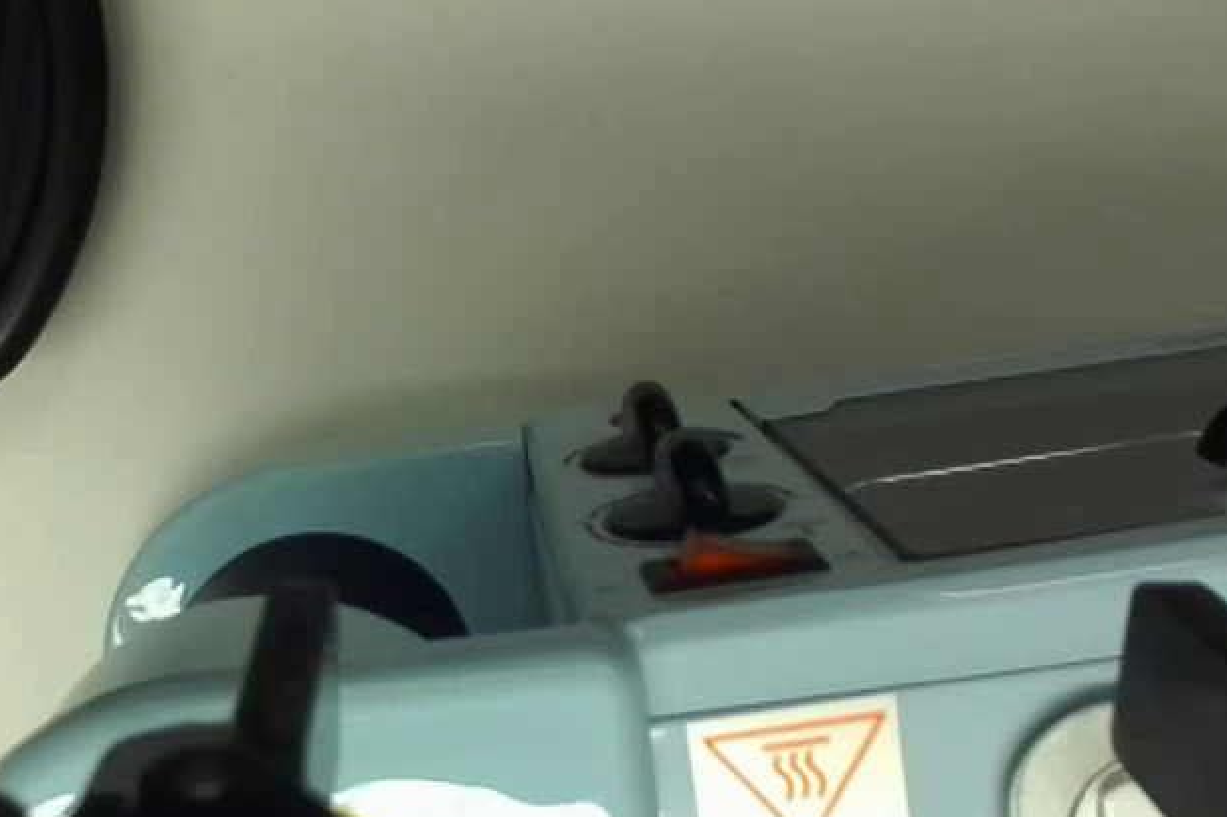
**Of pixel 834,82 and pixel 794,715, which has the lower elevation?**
Pixel 834,82 is lower.

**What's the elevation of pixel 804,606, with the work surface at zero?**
Its height is 201 mm.

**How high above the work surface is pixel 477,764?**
Its height is 210 mm.

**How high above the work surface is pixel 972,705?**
Its height is 202 mm.

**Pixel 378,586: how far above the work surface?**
Its height is 44 mm.

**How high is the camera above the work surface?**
It's 432 mm up.

